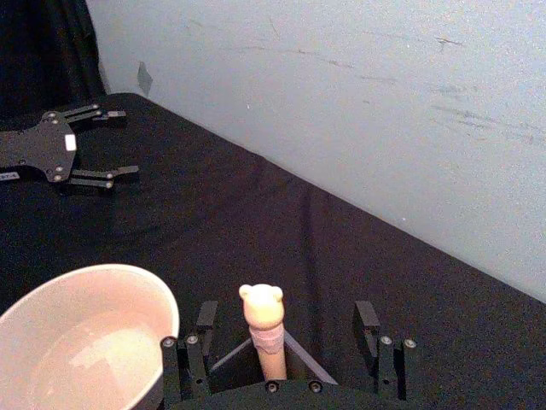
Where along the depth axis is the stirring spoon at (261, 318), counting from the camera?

153 millimetres from the camera.

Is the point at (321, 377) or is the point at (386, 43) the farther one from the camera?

the point at (386, 43)

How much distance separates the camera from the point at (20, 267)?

The camera is 368 millimetres from the point at (20, 267).

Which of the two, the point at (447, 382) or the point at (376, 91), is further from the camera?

The more distant is the point at (376, 91).

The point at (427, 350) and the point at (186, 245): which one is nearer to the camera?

Looks like the point at (427, 350).

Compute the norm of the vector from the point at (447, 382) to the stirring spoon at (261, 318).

Close to 220 millimetres.

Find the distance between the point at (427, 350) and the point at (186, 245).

approx 275 millimetres

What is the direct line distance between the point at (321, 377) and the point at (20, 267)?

366 millimetres or so.

